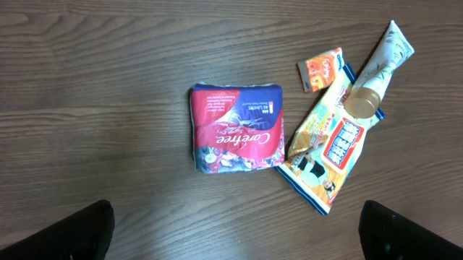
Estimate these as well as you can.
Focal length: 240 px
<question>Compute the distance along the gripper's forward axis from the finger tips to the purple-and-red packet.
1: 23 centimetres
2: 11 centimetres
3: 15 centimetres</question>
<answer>1</answer>
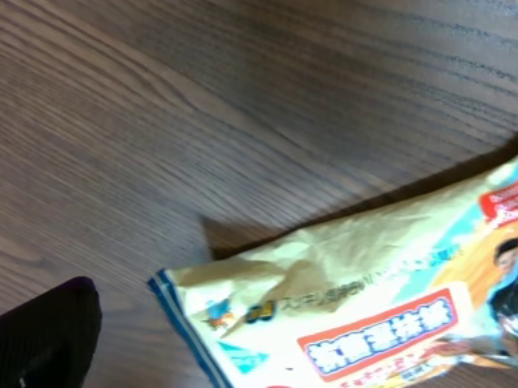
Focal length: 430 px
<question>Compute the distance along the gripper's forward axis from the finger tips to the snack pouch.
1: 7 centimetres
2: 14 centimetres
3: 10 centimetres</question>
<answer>3</answer>
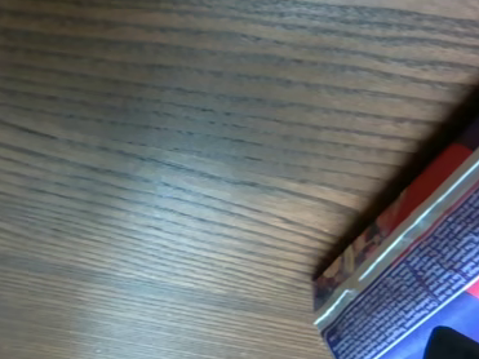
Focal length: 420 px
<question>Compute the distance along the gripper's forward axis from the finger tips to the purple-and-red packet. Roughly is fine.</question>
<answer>3 centimetres</answer>
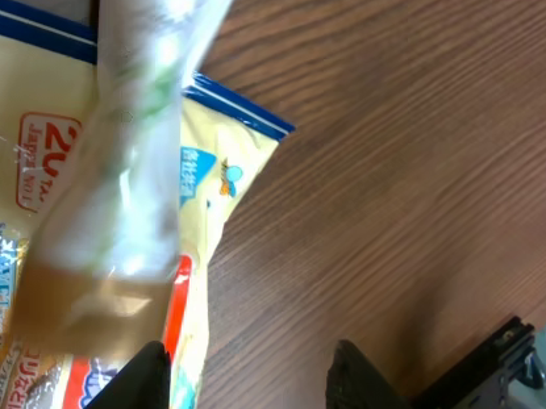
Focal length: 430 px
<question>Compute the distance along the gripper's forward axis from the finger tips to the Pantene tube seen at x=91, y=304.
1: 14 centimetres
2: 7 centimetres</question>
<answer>2</answer>
